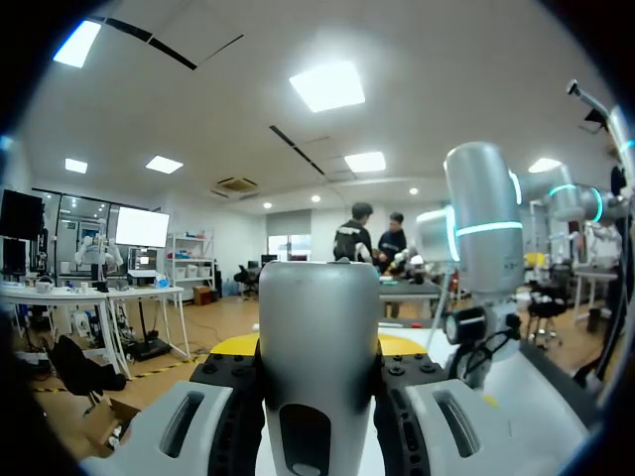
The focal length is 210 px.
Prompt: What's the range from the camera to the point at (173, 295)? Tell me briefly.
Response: The distance from the camera to the point at (173, 295) is 3.69 meters.

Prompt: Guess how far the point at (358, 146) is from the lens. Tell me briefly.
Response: The point at (358, 146) appears at a camera distance of 2.83 meters.

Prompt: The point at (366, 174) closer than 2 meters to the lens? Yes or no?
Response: no

